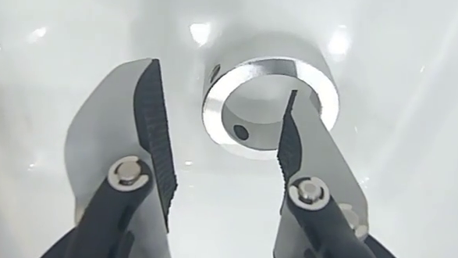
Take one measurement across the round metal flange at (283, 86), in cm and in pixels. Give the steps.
Real size ~ 4.9 cm
Endpoints: (204, 125), (327, 65)
Size in pixels = sqrt((327 - 204)**2 + (125 - 65)**2) = 137 px
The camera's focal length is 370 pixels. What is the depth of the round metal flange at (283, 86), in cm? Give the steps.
Depth = focal length * real size / size in pixels = 370 * 4.9 / 137 = 13.2 cm
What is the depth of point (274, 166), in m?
0.176
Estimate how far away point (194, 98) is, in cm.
15.0
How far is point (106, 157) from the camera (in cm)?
9.9
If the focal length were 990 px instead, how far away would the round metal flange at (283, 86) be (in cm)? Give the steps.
Depth = focal length * real size / size in pixels = 990 * 4.9 / 137 = 35.4 cm
